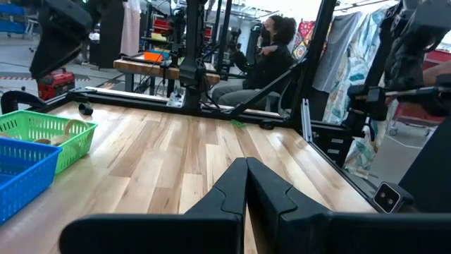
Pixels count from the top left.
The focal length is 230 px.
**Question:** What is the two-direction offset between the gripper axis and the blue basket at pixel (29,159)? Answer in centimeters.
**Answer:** Left: 30.1 centimeters, down: 10.0 centimeters

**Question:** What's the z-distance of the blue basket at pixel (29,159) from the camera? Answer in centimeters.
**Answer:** 33.2 centimeters

